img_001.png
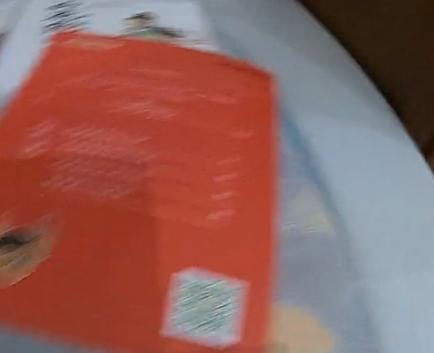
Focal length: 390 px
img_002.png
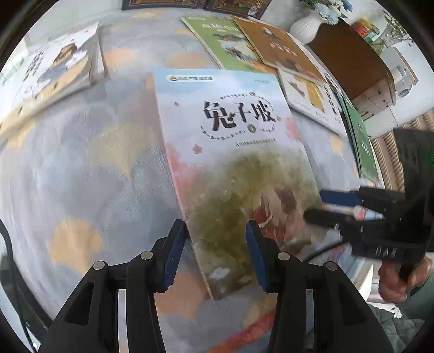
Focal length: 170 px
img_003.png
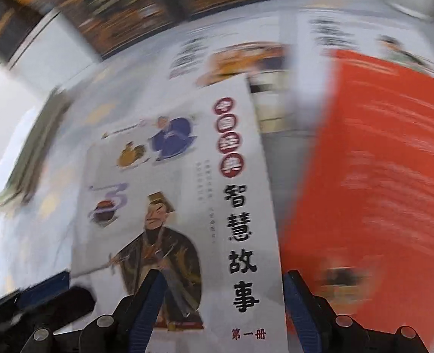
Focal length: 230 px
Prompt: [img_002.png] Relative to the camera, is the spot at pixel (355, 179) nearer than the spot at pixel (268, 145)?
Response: No

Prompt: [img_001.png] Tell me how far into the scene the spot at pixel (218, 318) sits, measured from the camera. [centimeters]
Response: 16.8 cm

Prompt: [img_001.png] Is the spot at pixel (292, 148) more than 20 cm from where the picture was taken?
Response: Yes

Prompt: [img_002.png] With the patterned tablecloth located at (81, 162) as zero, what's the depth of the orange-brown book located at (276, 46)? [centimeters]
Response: 13.0 cm

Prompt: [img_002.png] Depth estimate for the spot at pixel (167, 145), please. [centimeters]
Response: 12.9 cm

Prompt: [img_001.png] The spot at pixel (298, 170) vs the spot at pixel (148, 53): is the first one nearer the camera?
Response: Yes

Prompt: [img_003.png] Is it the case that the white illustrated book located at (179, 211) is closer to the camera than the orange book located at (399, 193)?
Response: No

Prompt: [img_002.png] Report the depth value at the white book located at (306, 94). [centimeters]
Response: 21.9 cm

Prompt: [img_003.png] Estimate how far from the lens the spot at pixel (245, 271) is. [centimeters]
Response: 12.8 cm

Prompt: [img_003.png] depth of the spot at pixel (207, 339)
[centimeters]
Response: 11.7 cm

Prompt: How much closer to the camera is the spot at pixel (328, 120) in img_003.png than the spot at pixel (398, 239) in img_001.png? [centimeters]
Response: 9.4 cm

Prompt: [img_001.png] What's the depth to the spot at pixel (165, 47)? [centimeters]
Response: 30.4 cm

